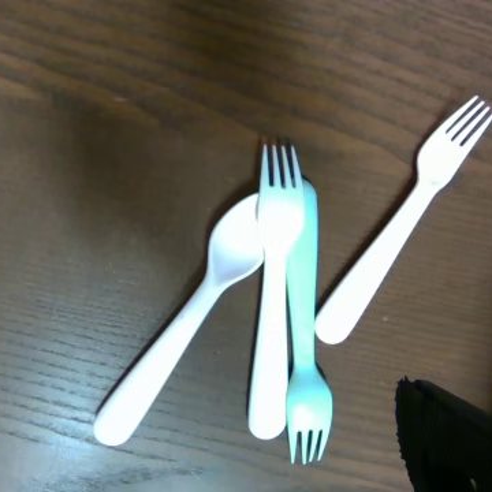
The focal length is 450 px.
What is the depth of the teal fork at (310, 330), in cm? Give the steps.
Physical span ≈ 15.6 cm
Edges: (310, 183), (310, 461)
Span in the image = 461 - 183 = 278 px
Distance from the camera = focal length · physical span / span in the image = 450 · 15.6 / 278 = 25.3 cm
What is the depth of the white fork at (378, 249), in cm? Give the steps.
Physical span ≈ 16.7 cm
Edges: (320, 337), (478, 101)
Span in the image = √((478 - 320)² + (337 - 101)²) = 284 px
Distance from the camera = focal length · physical span / span in the image = 450 · 16.7 / 284 = 26.5 cm
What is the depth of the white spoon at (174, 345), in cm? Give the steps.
Physical span ≈ 14.4 cm
Edges: (112, 444), (256, 216)
Span in the image = √((256 - 112)² + (444 - 216)²) = 270 px
Distance from the camera = focal length · physical span / span in the image = 450 · 14.4 / 270 = 24.0 cm
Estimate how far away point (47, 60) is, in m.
0.234
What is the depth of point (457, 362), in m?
0.262
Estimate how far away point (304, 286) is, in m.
0.245
